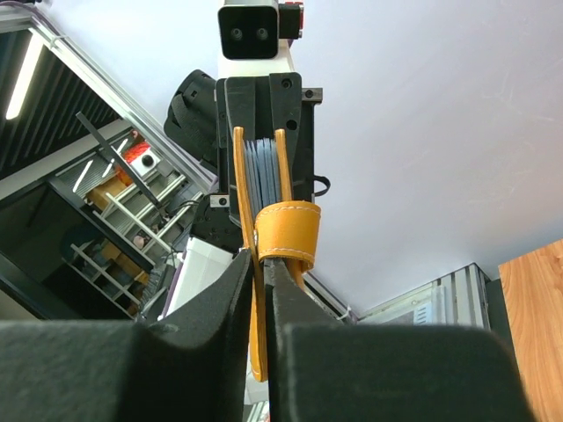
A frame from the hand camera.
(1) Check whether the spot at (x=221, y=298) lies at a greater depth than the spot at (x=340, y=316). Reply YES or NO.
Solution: NO
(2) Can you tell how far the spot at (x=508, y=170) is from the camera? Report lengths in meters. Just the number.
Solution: 0.597
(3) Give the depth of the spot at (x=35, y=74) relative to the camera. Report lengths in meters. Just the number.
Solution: 3.016
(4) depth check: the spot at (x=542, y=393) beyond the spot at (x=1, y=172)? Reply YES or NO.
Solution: NO
